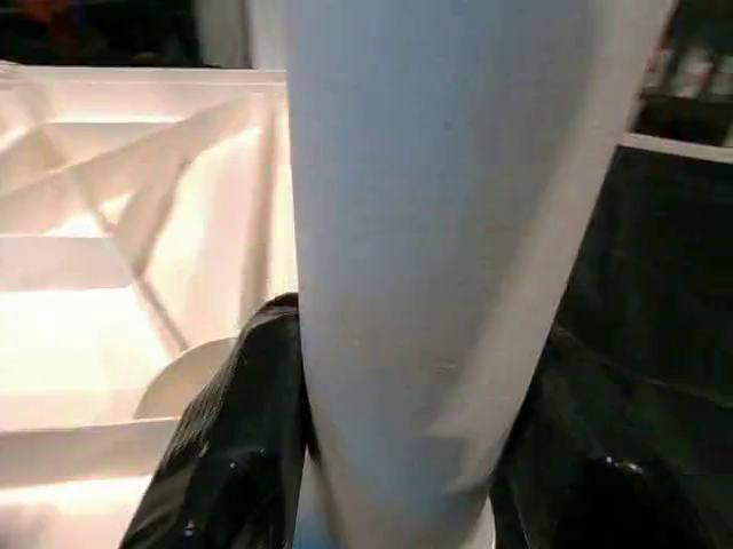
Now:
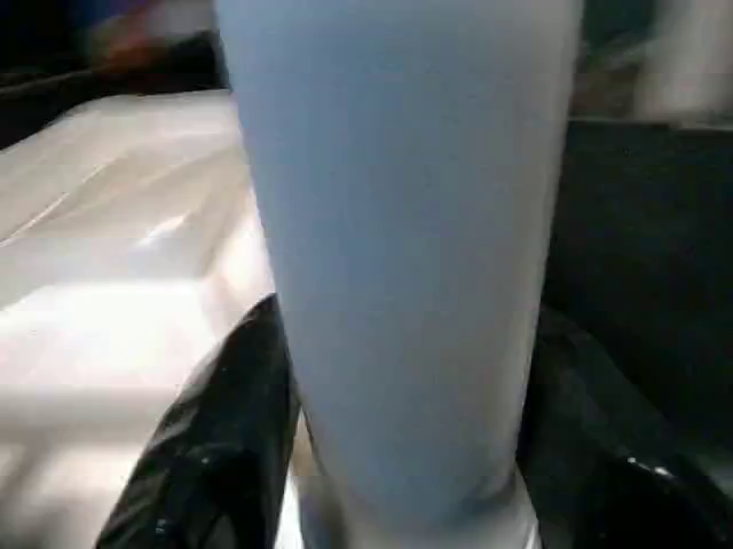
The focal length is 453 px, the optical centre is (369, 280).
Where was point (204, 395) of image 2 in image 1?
on the gripper
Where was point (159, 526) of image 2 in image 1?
on the gripper
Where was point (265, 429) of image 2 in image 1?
on the gripper
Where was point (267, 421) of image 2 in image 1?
on the gripper
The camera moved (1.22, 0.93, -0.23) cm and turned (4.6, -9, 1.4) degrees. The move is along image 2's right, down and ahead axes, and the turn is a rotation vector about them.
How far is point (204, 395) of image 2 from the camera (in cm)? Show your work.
Match in image 1: it moves with the camera, so can't triangulate
Depth ≈ 6.4 cm
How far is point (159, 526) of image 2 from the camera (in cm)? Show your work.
Match in image 1: it moves with the camera, so can't triangulate
Depth ≈ 4.8 cm
